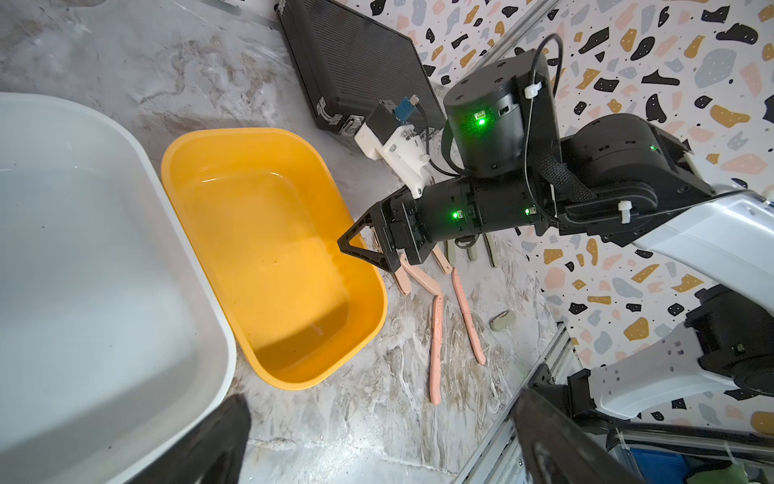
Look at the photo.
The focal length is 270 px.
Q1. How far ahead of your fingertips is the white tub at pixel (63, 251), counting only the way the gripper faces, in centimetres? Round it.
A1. Roughly 13 centimetres.

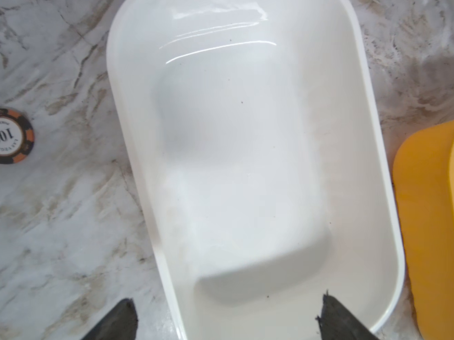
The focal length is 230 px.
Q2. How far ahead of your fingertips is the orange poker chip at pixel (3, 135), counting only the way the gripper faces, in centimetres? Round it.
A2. Roughly 11 centimetres.

